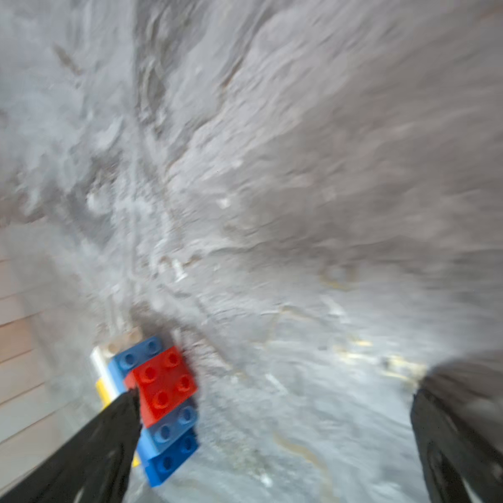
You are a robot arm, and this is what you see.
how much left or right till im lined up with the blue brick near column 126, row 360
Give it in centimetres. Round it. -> Close to 10 centimetres to the left.
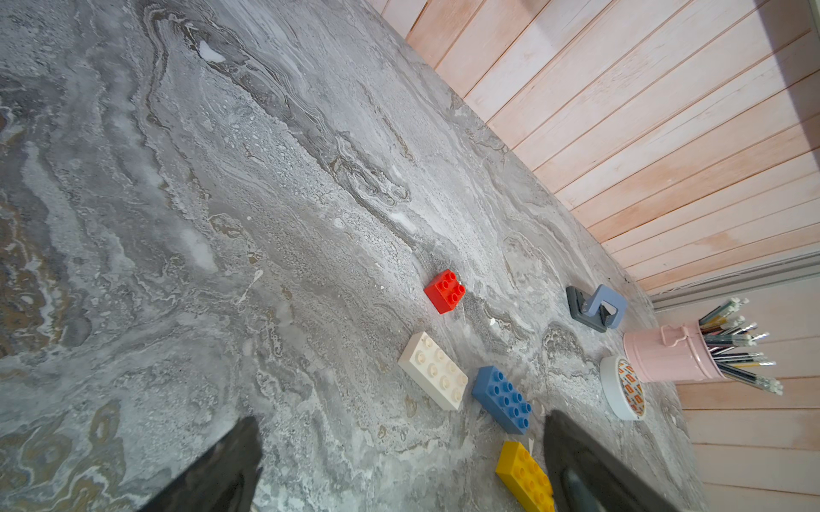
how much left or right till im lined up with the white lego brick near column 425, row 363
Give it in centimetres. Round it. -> Close to 2 centimetres to the right.
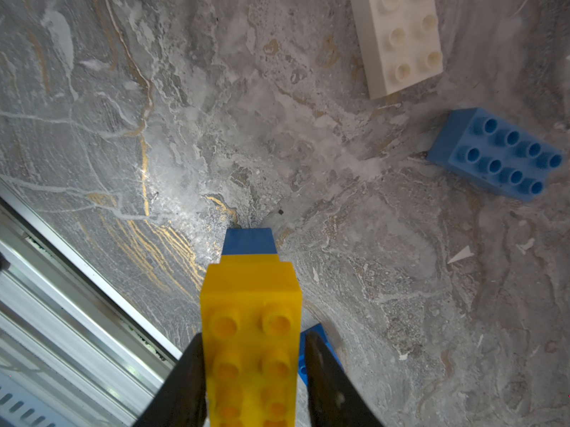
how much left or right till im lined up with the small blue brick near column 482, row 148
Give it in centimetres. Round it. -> Close to 14 centimetres to the right.
